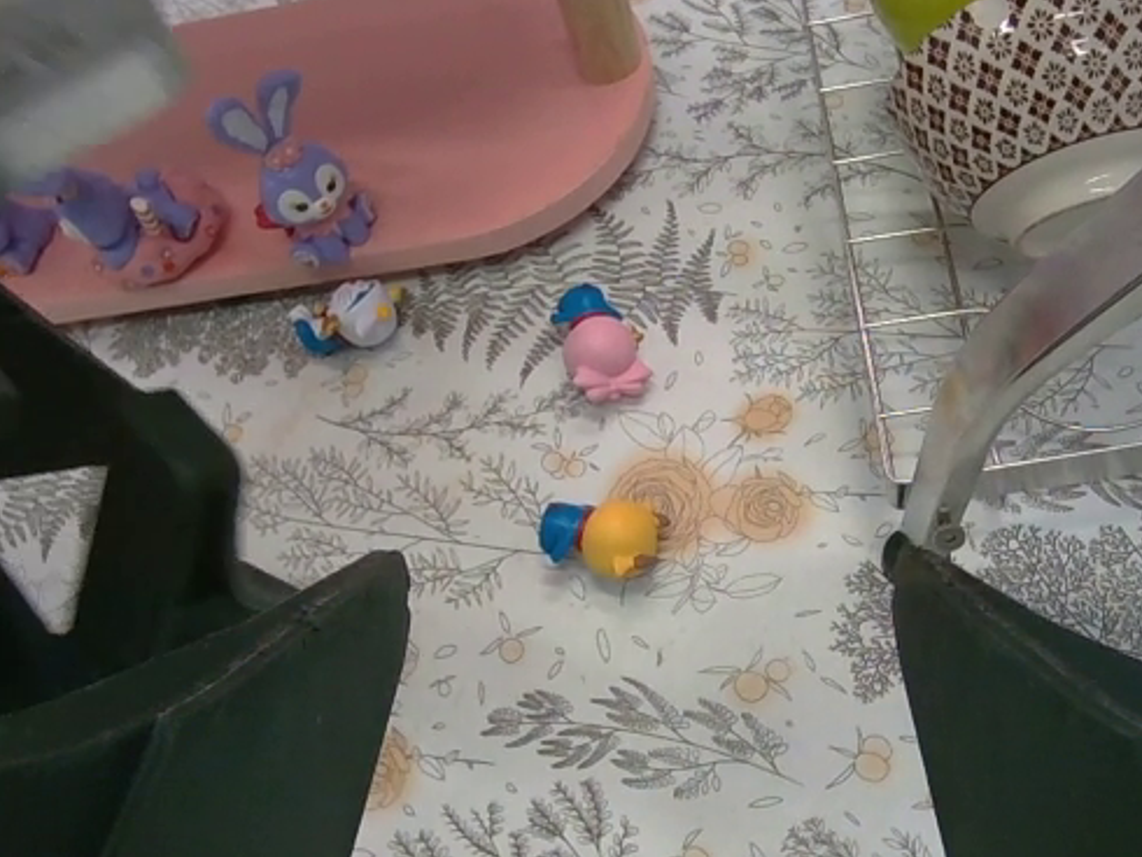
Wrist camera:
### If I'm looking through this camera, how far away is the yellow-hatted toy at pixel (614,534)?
0.323 m

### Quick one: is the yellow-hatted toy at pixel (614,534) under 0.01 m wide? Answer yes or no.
no

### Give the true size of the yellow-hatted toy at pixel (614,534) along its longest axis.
0.044 m

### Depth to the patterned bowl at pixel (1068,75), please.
0.264 m

